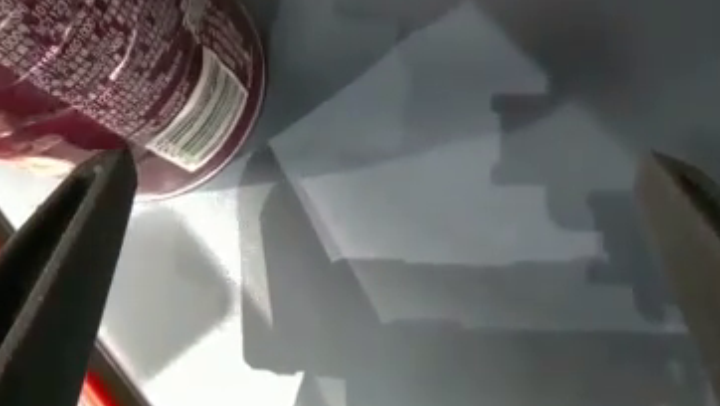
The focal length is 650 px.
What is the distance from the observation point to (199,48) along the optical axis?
0.467 ft

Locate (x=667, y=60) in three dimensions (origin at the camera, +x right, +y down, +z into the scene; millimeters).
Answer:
(90, -42, 190)

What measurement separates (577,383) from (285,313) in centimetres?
8.2

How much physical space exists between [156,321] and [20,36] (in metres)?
0.11

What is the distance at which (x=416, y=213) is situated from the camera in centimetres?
18.7

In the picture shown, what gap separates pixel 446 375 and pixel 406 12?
107mm

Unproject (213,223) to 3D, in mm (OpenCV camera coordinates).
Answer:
(-43, 6, 190)

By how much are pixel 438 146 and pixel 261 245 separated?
5.9 cm

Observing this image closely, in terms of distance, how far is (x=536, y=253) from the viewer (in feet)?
0.60

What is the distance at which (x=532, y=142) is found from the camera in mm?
188

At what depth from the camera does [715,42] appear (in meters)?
0.19

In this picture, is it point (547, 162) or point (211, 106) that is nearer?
point (211, 106)

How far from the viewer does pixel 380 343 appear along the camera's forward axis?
0.18 metres

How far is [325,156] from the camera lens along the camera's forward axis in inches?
7.50

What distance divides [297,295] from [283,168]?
0.04 meters

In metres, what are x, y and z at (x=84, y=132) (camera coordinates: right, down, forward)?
(-0.055, -0.014, 0.126)

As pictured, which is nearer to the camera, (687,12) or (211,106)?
(211,106)

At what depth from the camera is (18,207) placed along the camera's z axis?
0.19m

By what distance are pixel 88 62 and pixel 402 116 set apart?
0.329ft

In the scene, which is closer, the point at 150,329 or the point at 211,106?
the point at 211,106

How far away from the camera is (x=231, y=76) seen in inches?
6.49
